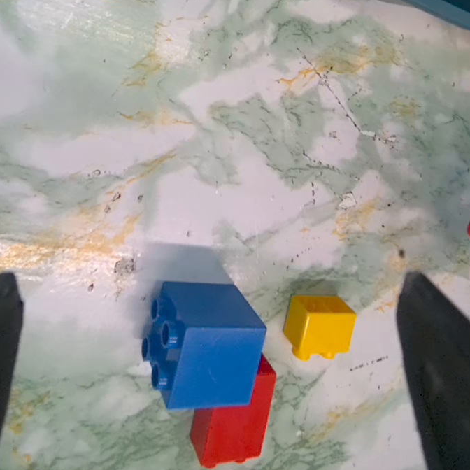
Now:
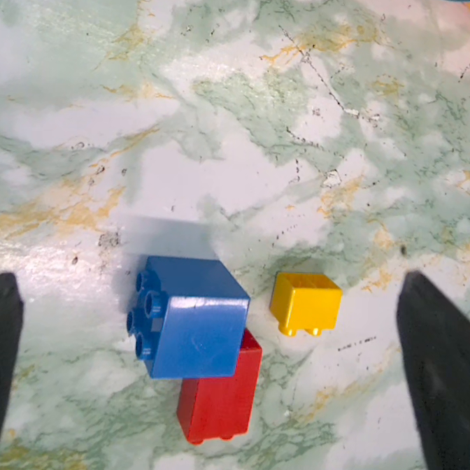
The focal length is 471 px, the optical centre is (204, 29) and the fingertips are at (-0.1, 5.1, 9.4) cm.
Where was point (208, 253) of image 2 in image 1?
[222, 278]
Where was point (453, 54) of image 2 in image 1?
out of view
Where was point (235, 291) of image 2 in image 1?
[248, 315]
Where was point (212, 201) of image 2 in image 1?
[227, 225]
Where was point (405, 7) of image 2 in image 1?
[423, 27]
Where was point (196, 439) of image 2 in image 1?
[209, 463]
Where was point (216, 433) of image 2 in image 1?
[230, 457]
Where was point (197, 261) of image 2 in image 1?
[211, 286]
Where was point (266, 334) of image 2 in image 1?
[279, 356]
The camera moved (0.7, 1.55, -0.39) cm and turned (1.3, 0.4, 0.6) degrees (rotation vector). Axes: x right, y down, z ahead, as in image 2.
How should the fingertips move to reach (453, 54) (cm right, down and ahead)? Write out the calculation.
Match in image 1: out of view, so can't triangulate
Depth by eye ≈ 29.0 cm
Right of the camera = (x - centre x) · depth / focal length = (453 - 204) · 29.0 / 471 = 15.3 cm
Down from the camera = (y - centre y) · depth / focal length = (54 - 29) · 29.0 / 471 = 1.5 cm
Offset = (right, down, depth) - fingertips = (15.3, 1.5, 29.0) - (-0.1, 5.1, 9.4) = (15.4, -3.6, 19.6) cm
Would the fingertips close on that exact spot? no
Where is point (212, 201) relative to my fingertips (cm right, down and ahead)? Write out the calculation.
Match in image 1: (227, 225)
Lens distortion: small
Without the rotation = (227, 225) rotated by (-1.3, -0.4, -0.6) degrees = (226, 237)
Disparity in y = 237 - 201 = 36 px
Pixels from centre = 237 - 29 = 208 px
Depth = (focal length · move down - pixels from centre · move ahead) / disparity = (471 · 1.55 - 208 · (-0.39)) / 36 = (730.05 - (-81.12)) / 36 = 811.17 / 36 = 22.5 cm
Right of the camera ≈ 0.4 cm
Down from the camera ≈ 7.7 cm
Offset = (right, down, depth) - fingertips = (0.4, 7.7, 22.5) - (-0.1, 5.1, 9.4) = (0.5, 2.6, 13.1) cm
Would the fingertips close on that exact spot? no
